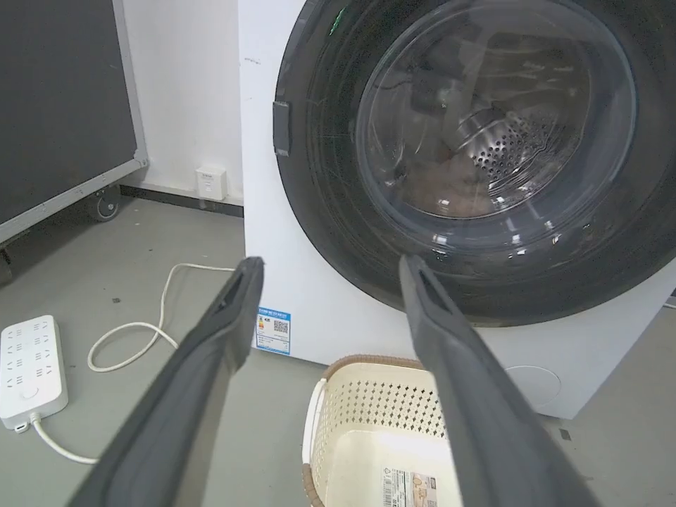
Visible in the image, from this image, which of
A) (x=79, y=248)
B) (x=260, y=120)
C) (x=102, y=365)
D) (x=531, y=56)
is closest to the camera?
(x=531, y=56)

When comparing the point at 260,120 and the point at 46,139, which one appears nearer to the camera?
the point at 260,120

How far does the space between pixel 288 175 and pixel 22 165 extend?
724 mm

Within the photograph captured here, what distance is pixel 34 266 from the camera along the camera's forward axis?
2.942ft

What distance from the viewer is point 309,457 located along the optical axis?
1.317ft

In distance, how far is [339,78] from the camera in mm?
392

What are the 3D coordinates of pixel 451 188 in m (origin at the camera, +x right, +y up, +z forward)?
(0.159, 0.091, 0.480)

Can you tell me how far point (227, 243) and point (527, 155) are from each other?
2.834 feet

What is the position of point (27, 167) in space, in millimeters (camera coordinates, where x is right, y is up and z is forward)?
(-716, 197, 755)

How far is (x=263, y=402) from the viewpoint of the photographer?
62.5 cm

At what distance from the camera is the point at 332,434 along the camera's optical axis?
567mm

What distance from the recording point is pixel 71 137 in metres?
0.859

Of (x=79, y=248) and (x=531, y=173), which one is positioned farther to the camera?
(x=79, y=248)

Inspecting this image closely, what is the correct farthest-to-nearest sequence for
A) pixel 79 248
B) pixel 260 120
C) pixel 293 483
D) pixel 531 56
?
pixel 79 248
pixel 293 483
pixel 260 120
pixel 531 56

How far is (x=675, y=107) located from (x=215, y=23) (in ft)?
3.316

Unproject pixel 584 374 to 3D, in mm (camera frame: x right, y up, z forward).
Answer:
(401, -198, 551)

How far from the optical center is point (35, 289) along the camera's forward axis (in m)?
0.829

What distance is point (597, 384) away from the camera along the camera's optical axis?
0.556 meters

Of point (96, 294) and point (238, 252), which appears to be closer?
point (96, 294)

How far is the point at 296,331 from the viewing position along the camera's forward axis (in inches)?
25.10

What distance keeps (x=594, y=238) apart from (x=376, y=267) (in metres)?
0.268

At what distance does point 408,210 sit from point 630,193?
0.258 meters

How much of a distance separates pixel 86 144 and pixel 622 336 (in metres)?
1.259
